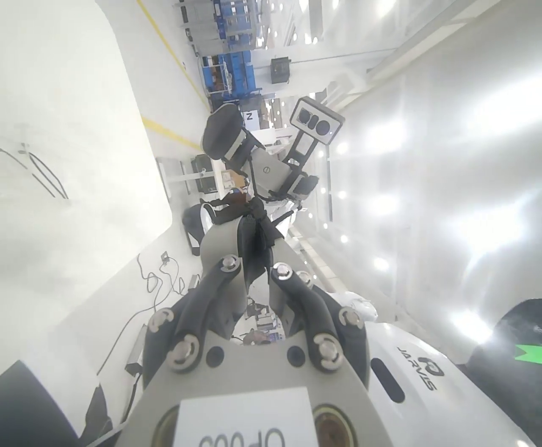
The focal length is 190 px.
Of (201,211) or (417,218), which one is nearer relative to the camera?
(201,211)

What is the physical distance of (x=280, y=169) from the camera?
0.236 m

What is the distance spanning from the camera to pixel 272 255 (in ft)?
0.331

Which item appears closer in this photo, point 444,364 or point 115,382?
point 444,364

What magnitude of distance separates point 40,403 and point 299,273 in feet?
2.607

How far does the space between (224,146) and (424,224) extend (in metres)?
4.923

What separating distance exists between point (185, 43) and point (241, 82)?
1770 mm

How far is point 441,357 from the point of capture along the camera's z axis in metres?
0.355

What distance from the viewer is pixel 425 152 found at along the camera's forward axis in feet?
12.140

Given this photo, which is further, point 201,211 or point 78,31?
point 201,211

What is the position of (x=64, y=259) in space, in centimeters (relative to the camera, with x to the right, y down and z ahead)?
(-29.9, 5.8, 28.9)

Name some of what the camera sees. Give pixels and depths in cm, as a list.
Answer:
- black strap (257, 209): 12.9 cm

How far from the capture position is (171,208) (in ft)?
7.414

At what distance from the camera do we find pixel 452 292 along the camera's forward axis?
3.491 m

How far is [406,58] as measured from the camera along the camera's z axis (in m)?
3.992

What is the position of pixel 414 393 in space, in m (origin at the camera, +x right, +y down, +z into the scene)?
(0.238, 0.266, 0.292)

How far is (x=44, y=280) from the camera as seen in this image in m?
0.257

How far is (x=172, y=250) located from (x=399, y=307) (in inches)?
209.05
